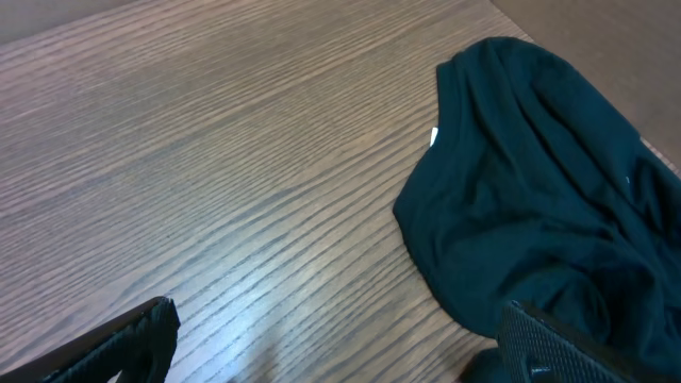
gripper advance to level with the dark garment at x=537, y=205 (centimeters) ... 17
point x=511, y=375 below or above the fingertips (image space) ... below
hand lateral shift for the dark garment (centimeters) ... right: 16
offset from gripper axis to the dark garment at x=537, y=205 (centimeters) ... right: 16, then down: 5
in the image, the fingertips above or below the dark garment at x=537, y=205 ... below
